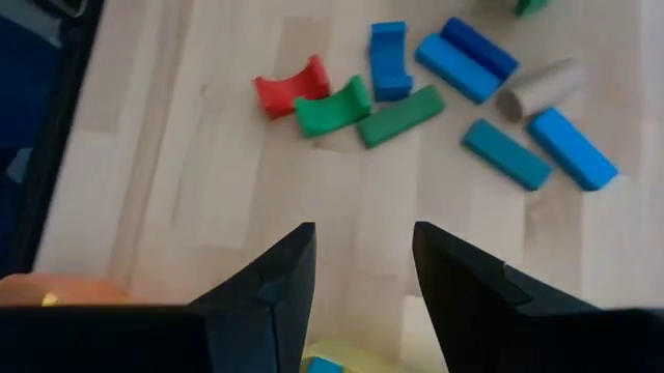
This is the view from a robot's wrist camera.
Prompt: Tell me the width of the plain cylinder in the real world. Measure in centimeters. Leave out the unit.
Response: 3.0

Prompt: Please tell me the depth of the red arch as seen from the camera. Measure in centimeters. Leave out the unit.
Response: 29.9

